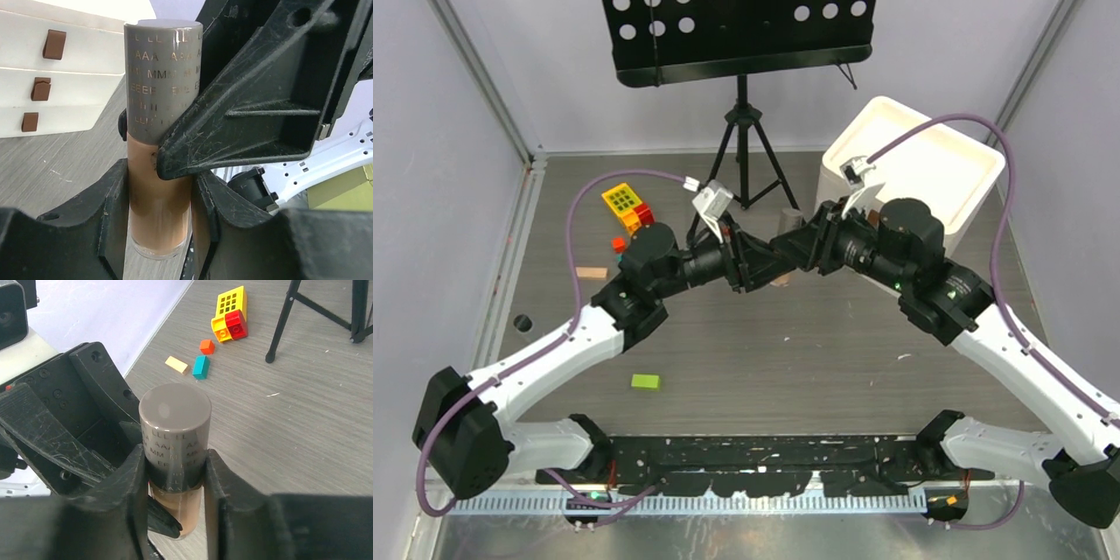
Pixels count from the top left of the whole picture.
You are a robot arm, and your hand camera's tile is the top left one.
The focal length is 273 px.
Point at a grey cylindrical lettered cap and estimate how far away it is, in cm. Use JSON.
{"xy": [143, 137], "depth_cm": 11.1}
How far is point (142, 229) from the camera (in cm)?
4.4
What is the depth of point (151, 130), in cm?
10.9
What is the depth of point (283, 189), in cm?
44.8
